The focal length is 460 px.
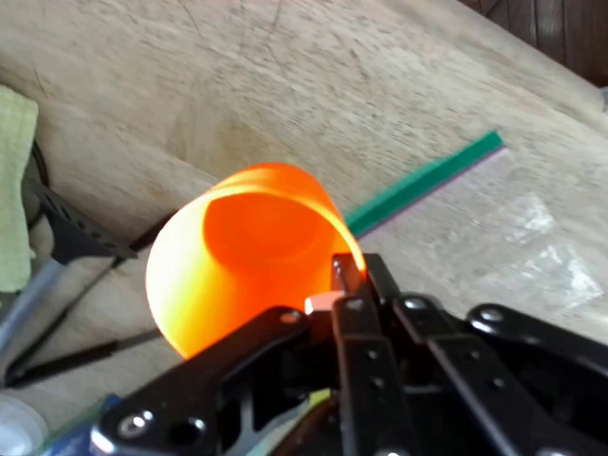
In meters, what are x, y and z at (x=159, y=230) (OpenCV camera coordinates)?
(-0.115, 0.002, 0.361)

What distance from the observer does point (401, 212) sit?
34.9 centimetres

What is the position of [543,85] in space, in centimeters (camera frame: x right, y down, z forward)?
(14.9, -8.9, 30.1)

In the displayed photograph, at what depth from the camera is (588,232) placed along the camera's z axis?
13.72 inches

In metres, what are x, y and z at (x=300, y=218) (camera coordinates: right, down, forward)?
(-0.002, -0.004, 0.227)

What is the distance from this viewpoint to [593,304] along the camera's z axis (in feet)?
1.242

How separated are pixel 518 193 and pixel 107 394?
16.86 inches

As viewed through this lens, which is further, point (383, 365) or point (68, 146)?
point (68, 146)

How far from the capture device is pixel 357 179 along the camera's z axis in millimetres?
338

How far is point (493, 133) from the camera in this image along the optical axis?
0.316m

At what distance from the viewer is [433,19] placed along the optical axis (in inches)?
11.19

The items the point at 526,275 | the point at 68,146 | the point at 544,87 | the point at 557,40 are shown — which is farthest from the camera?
the point at 557,40

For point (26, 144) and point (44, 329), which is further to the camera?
point (44, 329)

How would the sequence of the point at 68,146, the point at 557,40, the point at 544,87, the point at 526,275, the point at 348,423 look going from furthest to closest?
the point at 557,40, the point at 526,275, the point at 68,146, the point at 544,87, the point at 348,423

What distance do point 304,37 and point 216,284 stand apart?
0.560 feet

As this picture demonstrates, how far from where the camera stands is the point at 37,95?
317 millimetres

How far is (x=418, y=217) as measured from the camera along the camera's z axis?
1.149ft

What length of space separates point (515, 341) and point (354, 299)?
40 millimetres

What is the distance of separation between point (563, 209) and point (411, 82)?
0.145 meters

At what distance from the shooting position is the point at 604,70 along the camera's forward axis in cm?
116.8

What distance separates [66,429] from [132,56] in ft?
1.403

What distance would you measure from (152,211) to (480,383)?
0.313 m

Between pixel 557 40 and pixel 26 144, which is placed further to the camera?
pixel 557 40
